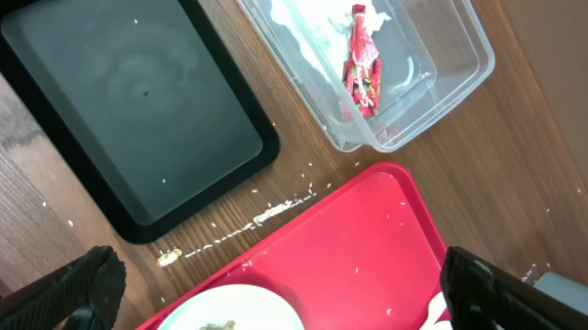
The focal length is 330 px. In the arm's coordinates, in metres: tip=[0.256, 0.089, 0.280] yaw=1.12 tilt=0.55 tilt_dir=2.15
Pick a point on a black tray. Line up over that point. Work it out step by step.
Black tray: pixel (93, 32)
Where the gripper would land: (203, 176)
Error right in the picture ≈ -0.113 m
Error up in the picture ≈ 0.152 m
Picture right, in the arm's axes = (cos(yaw), sin(yaw)) = (cos(1.12), sin(1.12)) = (0.436, 0.900)
Picture up, in the arm's axes = (-sin(yaw), cos(yaw)) = (-0.900, 0.436)
Move = error right * picture right + error up * picture up = -0.113 * (0.436, 0.900) + 0.152 * (-0.900, 0.436) = (-0.186, -0.035) m
New position = tip + move = (0.256, 0.089) + (-0.186, -0.035) = (0.070, 0.054) m
Distance to move = sqrt((-0.186)^2 + (-0.035)^2) = 0.189 m
Lined up already (within 0.02 m)? 0.189 >= 0.02, so no
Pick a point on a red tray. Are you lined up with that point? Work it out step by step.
Red tray: pixel (349, 261)
Where the gripper would land: (203, 176)
Error right in the picture ≈ 0.186 m
Error up in the picture ≈ -0.112 m
Picture right, in the arm's axes = (cos(yaw), sin(yaw)) = (cos(1.12), sin(1.12)) = (0.436, 0.900)
Picture up, in the arm's axes = (-sin(yaw), cos(yaw)) = (-0.900, 0.436)
Move = error right * picture right + error up * picture up = 0.186 * (0.436, 0.900) + (-0.112) * (-0.900, 0.436) = (0.182, 0.119) m
New position = tip + move = (0.256, 0.089) + (0.182, 0.119) = (0.438, 0.208) m
Distance to move = sqrt(0.182^2 + 0.119^2) = 0.217 m
Lined up (within 0.02 m)? 0.217 >= 0.02, so no
